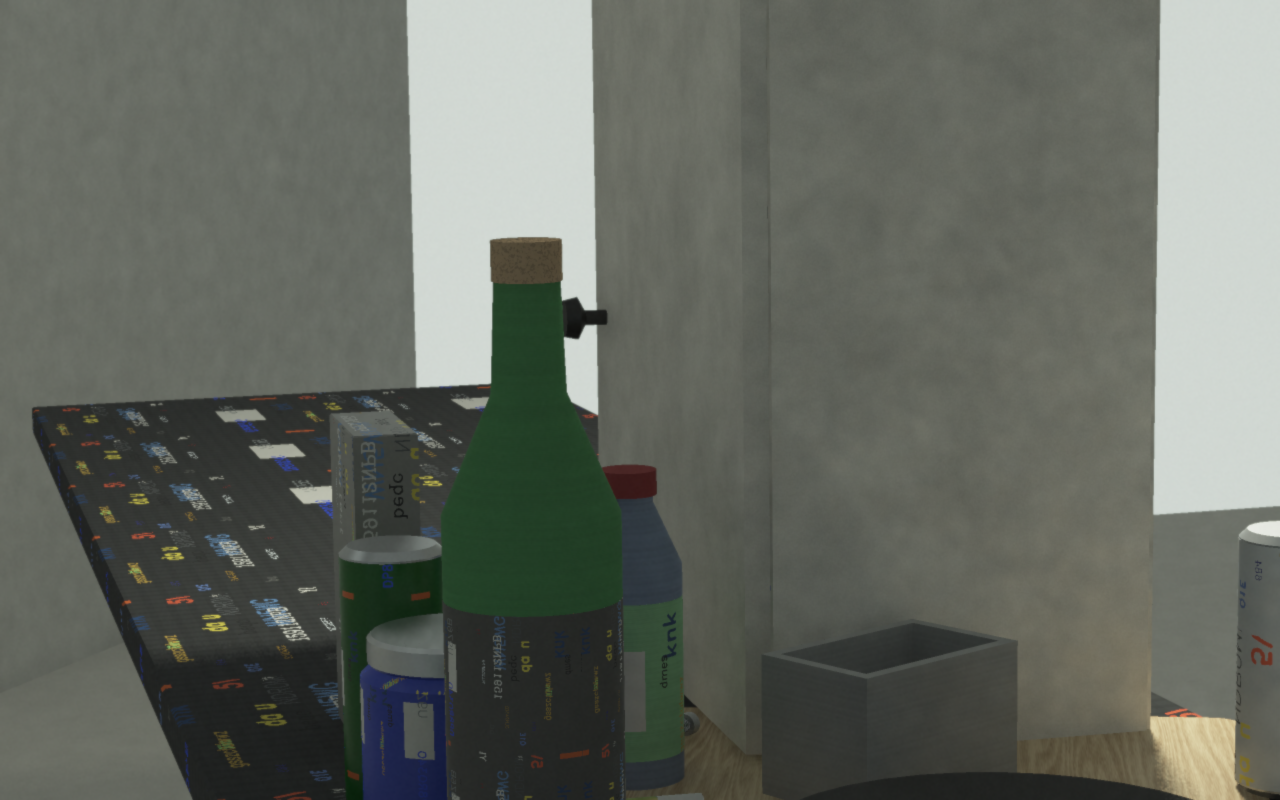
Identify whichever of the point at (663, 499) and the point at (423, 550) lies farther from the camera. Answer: It's the point at (663, 499).
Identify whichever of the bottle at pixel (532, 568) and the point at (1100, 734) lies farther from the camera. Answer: It's the point at (1100, 734).
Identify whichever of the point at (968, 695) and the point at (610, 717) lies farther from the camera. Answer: It's the point at (968, 695).
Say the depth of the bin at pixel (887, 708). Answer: It's about 1.28 meters away.
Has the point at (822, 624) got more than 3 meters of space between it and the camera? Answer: no
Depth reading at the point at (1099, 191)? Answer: Looks like 1.39 meters.
